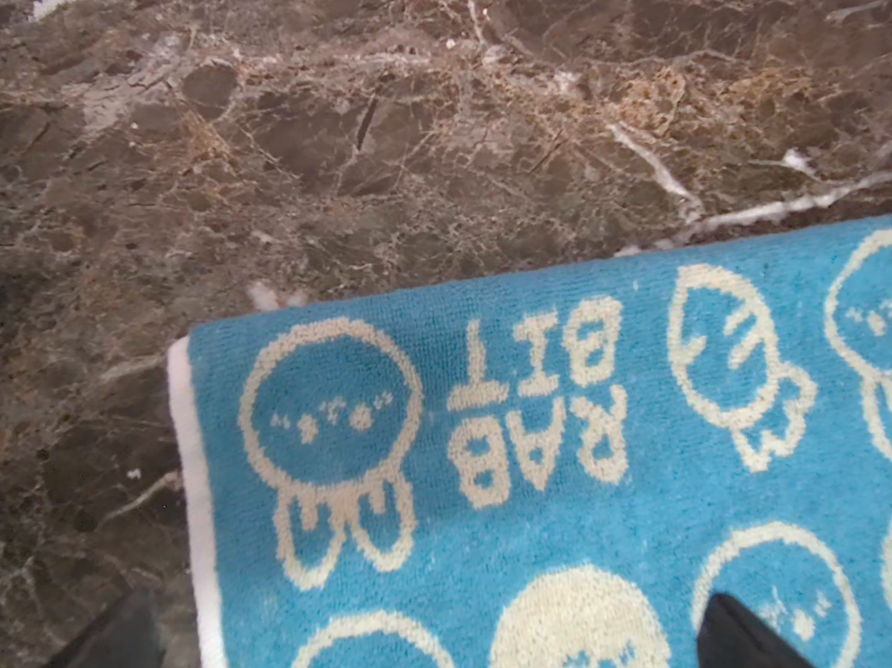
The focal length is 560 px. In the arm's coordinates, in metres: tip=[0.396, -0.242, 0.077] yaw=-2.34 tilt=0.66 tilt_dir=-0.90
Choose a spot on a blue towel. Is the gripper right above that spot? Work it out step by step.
Blue towel: pixel (490, 471)
Where the gripper would land: (394, 548)
Gap right in the image ≈ 0.027 m
Gap up in the image ≈ 0.018 m
Image right, in the arm's axes = (cos(yaw), sin(yaw)) = (cos(-2.34), sin(-2.34)) = (-0.696, -0.718)
Image up, in the arm's axes = (-sin(yaw), cos(yaw)) = (0.718, -0.696)
Move = gap right * image right + gap up * image up = 0.027 * (-0.696, -0.718) + 0.018 * (0.718, -0.696) = (-0.006, -0.032) m
Goal = tip + move = (0.396, -0.242) + (-0.006, -0.032) = (0.390, -0.274) m
Distance to move = sqrt((-0.006)^2 + (-0.032)^2) = 0.033 m
Lined up (within 0.02 m)? 0.033 >= 0.02, so no
